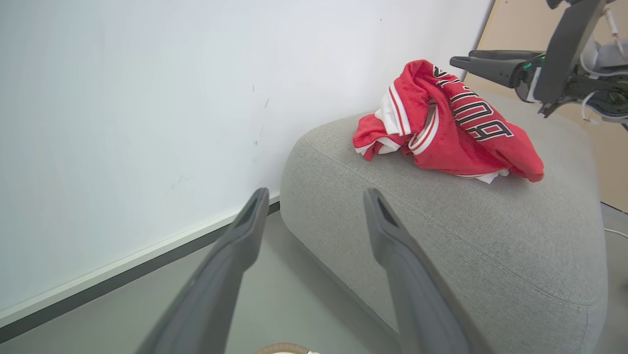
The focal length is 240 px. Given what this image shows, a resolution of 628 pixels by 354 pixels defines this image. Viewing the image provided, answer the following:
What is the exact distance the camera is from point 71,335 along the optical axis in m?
0.40

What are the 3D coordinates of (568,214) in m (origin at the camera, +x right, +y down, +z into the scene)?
(0.369, 0.041, 0.331)

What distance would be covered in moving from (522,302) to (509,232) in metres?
0.09

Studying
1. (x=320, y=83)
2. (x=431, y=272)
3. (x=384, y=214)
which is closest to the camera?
(x=431, y=272)

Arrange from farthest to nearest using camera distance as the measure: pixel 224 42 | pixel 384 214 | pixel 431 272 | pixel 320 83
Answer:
pixel 320 83, pixel 224 42, pixel 384 214, pixel 431 272

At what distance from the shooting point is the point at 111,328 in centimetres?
42.5

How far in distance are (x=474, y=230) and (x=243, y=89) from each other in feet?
1.56

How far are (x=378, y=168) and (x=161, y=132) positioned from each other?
0.39 m

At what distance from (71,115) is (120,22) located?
0.486 feet

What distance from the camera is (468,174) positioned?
35.6 centimetres

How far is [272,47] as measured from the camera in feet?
1.59

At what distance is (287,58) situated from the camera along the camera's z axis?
0.52 meters

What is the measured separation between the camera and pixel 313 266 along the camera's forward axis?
60.3 cm

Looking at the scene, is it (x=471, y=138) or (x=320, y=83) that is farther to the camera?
(x=320, y=83)

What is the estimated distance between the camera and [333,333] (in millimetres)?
486

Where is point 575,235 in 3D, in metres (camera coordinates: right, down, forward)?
(0.352, 0.066, 0.305)

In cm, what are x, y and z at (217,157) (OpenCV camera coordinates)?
(-21.4, -6.5, 51.7)

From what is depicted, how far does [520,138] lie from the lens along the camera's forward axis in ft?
1.04

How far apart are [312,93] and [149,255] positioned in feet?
1.77

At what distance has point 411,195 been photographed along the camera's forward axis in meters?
0.36

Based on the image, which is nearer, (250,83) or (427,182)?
(427,182)

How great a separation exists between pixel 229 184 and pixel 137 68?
292 millimetres
